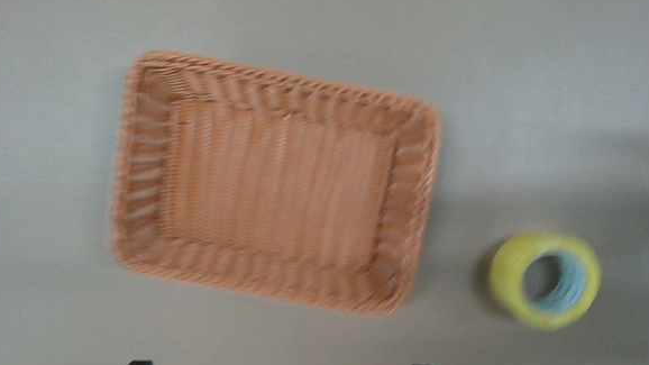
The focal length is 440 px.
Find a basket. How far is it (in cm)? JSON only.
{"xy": [275, 184], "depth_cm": 47.9}
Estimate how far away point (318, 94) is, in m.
0.408
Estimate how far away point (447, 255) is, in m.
0.498
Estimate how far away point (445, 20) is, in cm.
46.3
